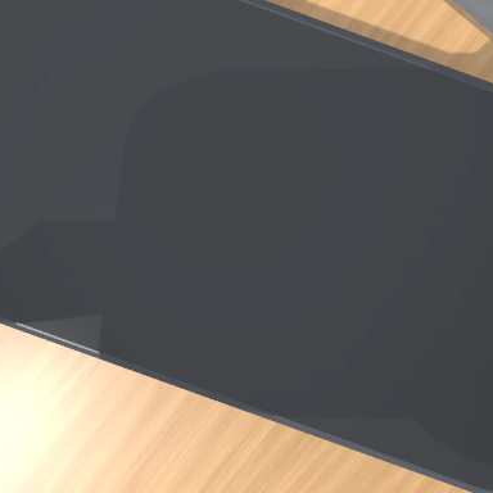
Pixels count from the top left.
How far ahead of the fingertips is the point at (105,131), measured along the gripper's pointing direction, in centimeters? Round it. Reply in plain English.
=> Projected onto the approach axis, the distance from the fingertips to the point at (105,131) comes to 2 centimeters.
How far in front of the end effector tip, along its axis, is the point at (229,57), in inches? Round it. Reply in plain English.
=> In the pointing direction, the distance still to close between the jaws and the point at (229,57) is 1 inch.
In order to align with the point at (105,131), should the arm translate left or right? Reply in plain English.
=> The point at (105,131) is positioned to the gripper's left.
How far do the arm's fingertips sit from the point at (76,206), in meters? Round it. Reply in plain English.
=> The distance from the fingertips to the point at (76,206) is 0.04 meters.
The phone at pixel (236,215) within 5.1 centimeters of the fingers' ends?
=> yes
